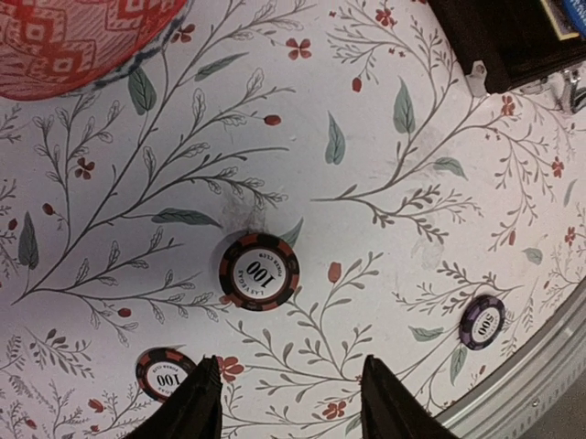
The spot at (294, 383) is how far from the camera?
Answer: Depth: 167 mm.
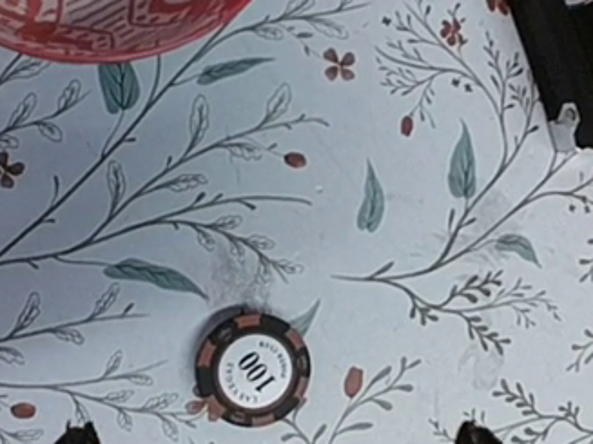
The spot at (53, 238) is how far from the camera?
Answer: Depth: 192 mm.
